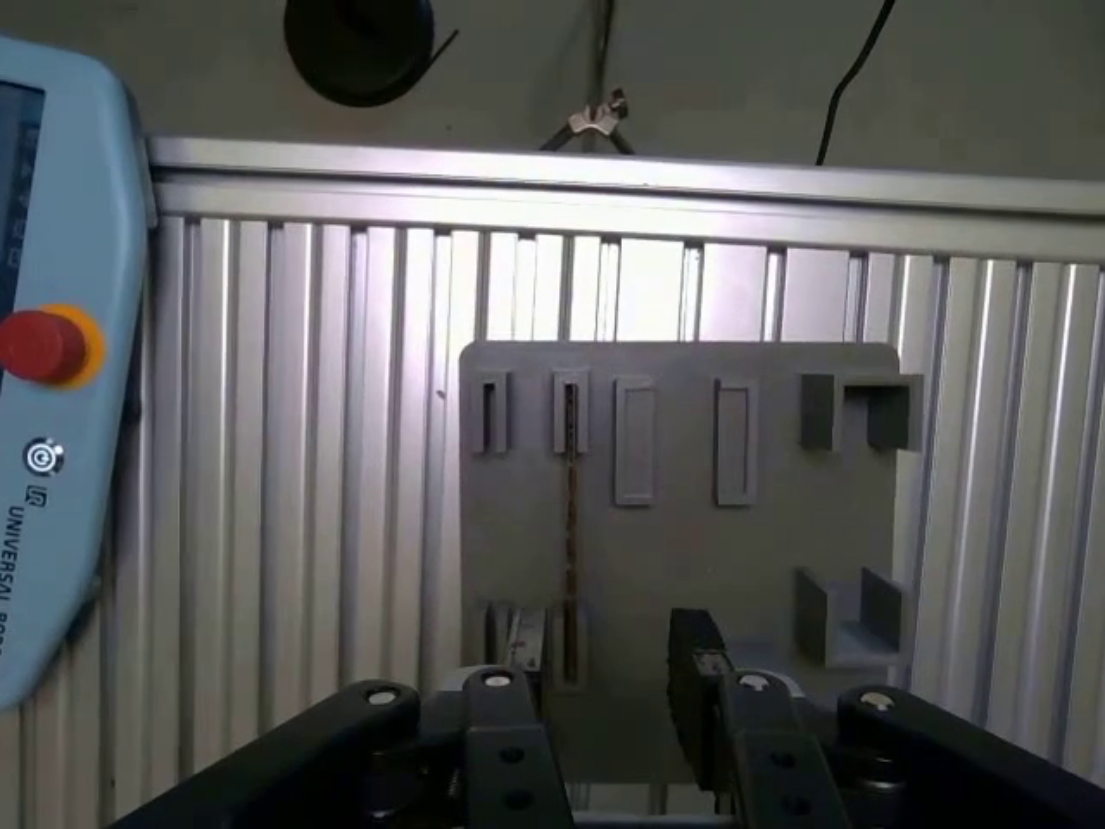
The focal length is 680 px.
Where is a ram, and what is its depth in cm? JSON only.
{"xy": [568, 517], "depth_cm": 32.1}
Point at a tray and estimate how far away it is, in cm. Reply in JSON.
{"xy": [689, 572], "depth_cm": 32.5}
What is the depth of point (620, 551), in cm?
32.4
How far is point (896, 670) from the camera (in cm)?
33.6
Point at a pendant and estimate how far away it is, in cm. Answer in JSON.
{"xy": [78, 208], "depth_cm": 28.7}
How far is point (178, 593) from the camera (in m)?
0.33
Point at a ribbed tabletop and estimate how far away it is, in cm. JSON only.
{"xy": [309, 434], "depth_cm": 32.8}
